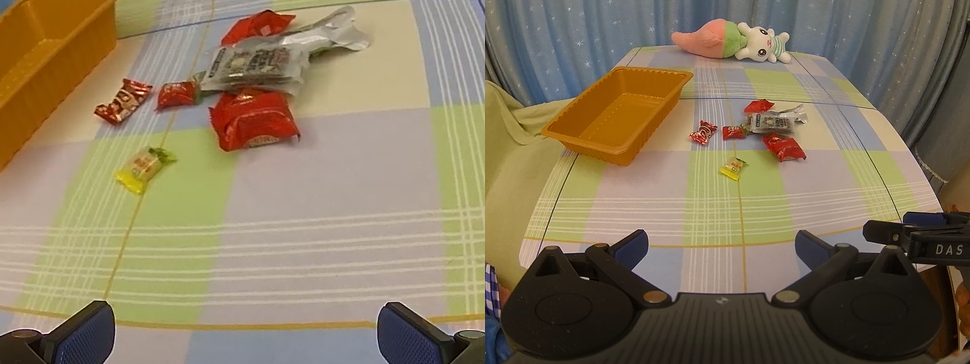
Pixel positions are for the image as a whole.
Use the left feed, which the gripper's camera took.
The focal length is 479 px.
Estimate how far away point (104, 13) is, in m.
0.486
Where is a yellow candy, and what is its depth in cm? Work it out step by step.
Pixel: (144, 169)
Opposite edges: (125, 187), (163, 149)
Apparent size = √((163 − 125)² + (187 − 149)²) = 54 px
Actual size ≈ 4.4 cm
Distance from the camera = focal length × actual size ÷ apparent size = 479 × 4.4 ÷ 54 = 39.0 cm
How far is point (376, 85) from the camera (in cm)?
37.6
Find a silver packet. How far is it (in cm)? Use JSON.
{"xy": [267, 64], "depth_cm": 37.6}
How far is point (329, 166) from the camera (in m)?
0.335
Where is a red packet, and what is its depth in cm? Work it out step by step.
Pixel: (256, 128)
Opposite edges: (211, 124), (290, 110)
Apparent size = √((290 − 211)² + (124 − 110)²) = 80 px
Actual size ≈ 6.0 cm
Distance from the camera = focal length × actual size ÷ apparent size = 479 × 6.0 ÷ 80 = 35.9 cm
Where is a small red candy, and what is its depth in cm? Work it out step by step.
Pixel: (178, 94)
Opposite edges: (156, 98), (199, 91)
Apparent size = √((199 − 156)² + (98 − 91)²) = 44 px
Actual size ≈ 3.9 cm
Distance from the camera = focal length × actual size ÷ apparent size = 479 × 3.9 ÷ 44 = 42.5 cm
